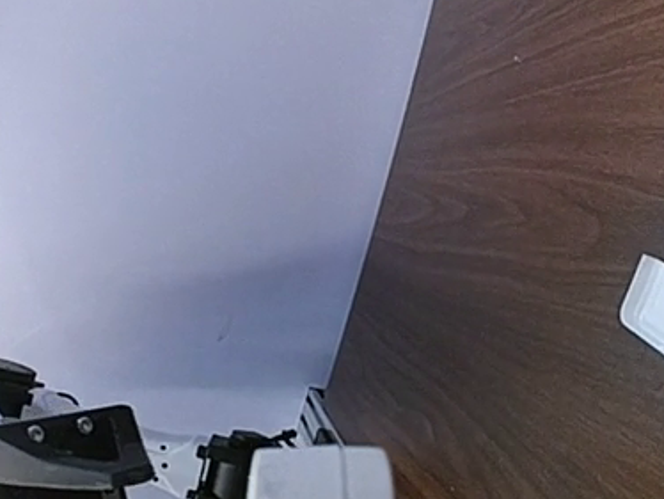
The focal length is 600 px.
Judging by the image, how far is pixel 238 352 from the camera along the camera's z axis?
2.646 ft

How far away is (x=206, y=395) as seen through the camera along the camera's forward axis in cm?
80.4

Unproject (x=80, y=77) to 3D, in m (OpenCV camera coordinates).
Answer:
(-0.328, -0.224, 0.720)

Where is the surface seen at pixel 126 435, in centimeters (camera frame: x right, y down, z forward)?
(-7.5, 7.0, 20.8)

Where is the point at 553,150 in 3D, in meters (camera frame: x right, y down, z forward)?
(0.157, -0.069, 0.403)

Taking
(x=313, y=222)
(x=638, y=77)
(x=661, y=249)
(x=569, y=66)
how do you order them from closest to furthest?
1. (x=661, y=249)
2. (x=638, y=77)
3. (x=569, y=66)
4. (x=313, y=222)

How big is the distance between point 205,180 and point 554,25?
48.9 cm

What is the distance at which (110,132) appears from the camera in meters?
0.737

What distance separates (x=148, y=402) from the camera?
2.583 ft

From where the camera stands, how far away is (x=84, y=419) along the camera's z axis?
0.703 ft

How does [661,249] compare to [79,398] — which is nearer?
[661,249]

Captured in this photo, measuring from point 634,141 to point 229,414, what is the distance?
2.163 feet

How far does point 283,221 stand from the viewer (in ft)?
2.619

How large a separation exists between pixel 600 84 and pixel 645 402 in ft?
0.683

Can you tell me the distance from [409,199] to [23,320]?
527mm

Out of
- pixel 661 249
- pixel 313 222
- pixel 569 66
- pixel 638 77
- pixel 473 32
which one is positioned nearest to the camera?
pixel 661 249

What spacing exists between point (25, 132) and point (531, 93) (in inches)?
24.40

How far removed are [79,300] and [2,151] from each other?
225 mm

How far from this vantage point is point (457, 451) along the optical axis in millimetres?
425

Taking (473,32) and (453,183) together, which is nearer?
(453,183)

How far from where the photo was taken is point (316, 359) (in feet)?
2.725

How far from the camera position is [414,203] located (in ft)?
2.144

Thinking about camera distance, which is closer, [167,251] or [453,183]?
[453,183]
